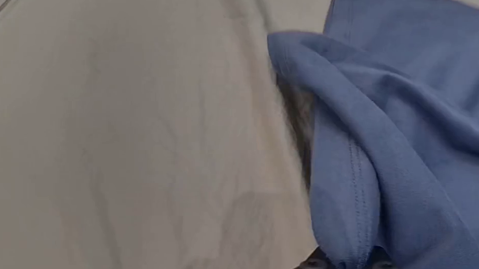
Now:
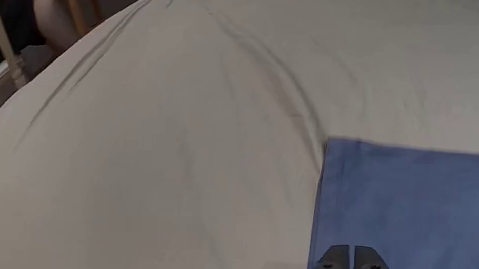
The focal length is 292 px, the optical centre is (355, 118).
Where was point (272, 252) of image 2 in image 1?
[161, 198]
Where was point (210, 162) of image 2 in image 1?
[118, 71]
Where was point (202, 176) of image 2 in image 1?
[104, 88]
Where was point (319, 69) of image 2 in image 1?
out of view
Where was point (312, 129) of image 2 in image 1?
[254, 33]
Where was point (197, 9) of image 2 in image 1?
out of view
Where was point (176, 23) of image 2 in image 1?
out of view
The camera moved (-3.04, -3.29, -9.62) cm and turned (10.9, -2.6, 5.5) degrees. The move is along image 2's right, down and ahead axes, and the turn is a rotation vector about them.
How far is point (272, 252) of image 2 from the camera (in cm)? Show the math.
In image 1: (161, 198)
Lens distortion: too large to triangulate
Estimated depth: about 23.5 cm
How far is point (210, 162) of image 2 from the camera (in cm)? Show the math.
In image 1: (118, 71)
Lens distortion: too large to triangulate
Estimated depth: about 30.0 cm
